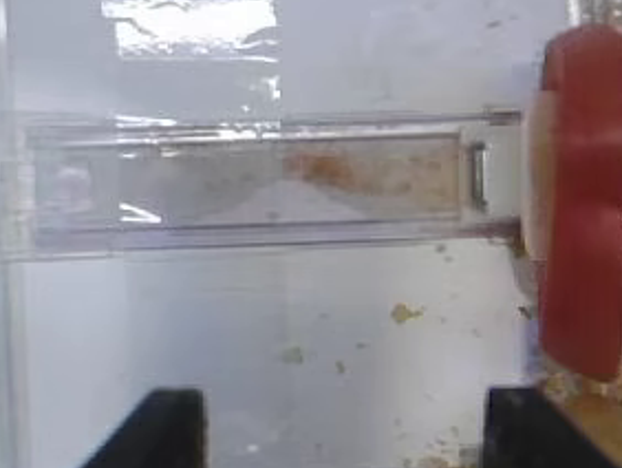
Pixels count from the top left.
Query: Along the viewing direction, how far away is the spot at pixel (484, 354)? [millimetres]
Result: Roughly 302 mm from the viewpoint.
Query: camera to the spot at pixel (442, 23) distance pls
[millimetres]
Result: I'd say 295 mm.
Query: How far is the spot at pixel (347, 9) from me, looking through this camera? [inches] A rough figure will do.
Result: Its depth is about 12 in.
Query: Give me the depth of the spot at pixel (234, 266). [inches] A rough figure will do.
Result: Approximately 12 in.
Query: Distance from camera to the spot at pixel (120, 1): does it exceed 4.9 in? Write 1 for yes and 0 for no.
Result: 1
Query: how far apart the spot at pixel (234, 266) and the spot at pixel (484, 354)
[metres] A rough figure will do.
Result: 0.07 m or so.
